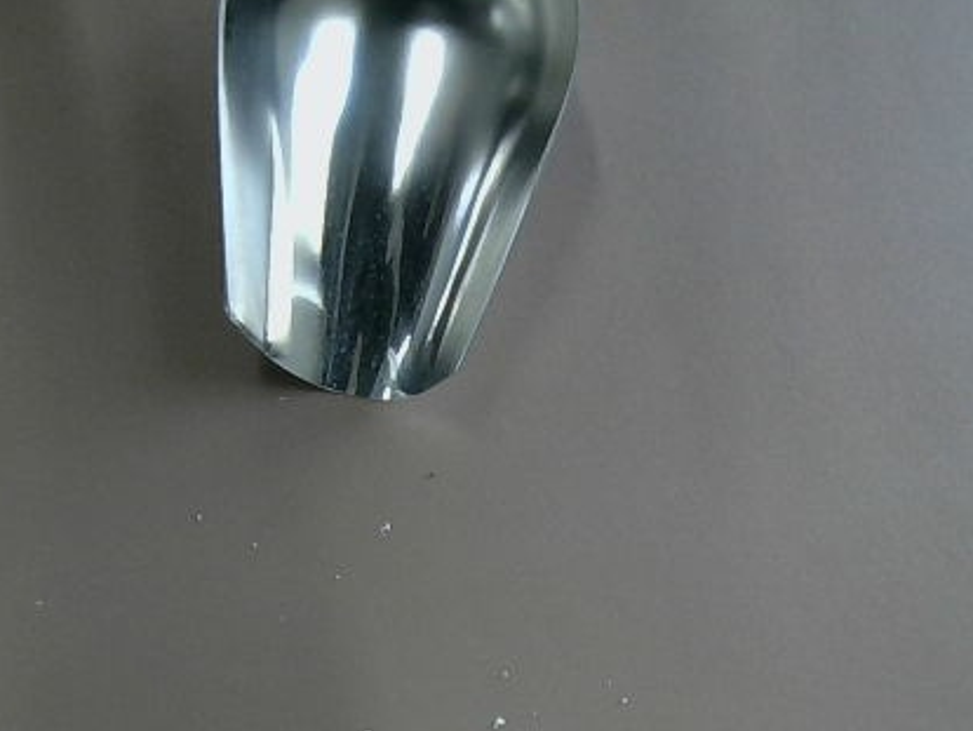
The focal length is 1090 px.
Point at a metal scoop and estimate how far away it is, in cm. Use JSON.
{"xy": [388, 153], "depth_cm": 30.9}
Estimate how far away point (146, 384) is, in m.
0.33
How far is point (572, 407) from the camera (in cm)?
33.1
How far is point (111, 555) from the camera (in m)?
0.33
